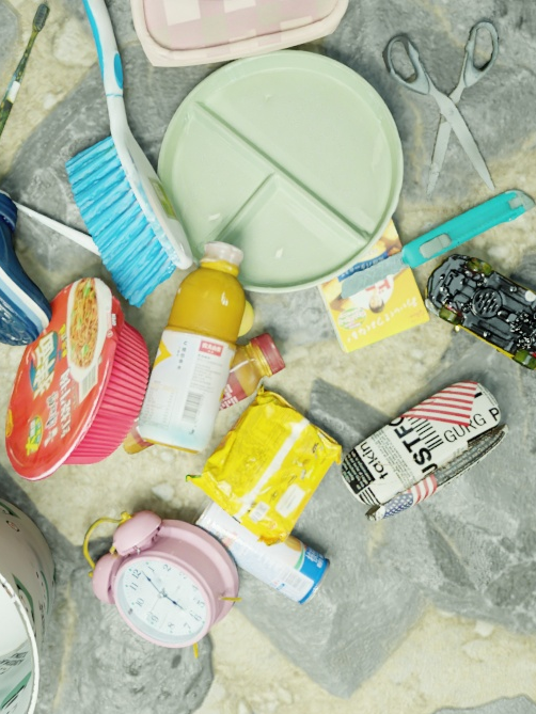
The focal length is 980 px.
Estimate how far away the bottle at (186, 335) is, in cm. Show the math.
Edges: (230, 243), (167, 446)
Real size ≈ 19.2 cm
Size in pixels = √((230 − 167)² + (446 − 243)²) = 213 px
Distance from the camera = focal length × real size ÷ size in pixels = 980 × 19.2 ÷ 213 = 88.3 cm
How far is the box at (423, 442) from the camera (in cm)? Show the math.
Edges: (355, 495), (496, 401)
Real size ≈ 16.4 cm
Size in pixels = √((496 − 355)² + (495 − 401)²) = 169 px
Distance from the camera = focal length × real size ÷ size in pixels = 980 × 16.4 ÷ 169 = 95.1 cm
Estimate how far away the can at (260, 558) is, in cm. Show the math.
Edges: (202, 513), (319, 585)
Real size ≈ 13.5 cm
Size in pixels = √((319 − 202)² + (585 − 513)²) = 137 px
Distance from the camera = focal length × real size ÷ size in pixels = 980 × 13.5 ÷ 137 = 96.6 cm
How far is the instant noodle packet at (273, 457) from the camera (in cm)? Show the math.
Edges: (307, 419), (229, 515)
Real size ≈ 11.8 cm
Size in pixels = √((307 − 229)² + (515 − 419)²) = 124 px
Distance from the camera = focal length × real size ÷ size in pixels = 980 × 11.8 ÷ 124 = 93.3 cm
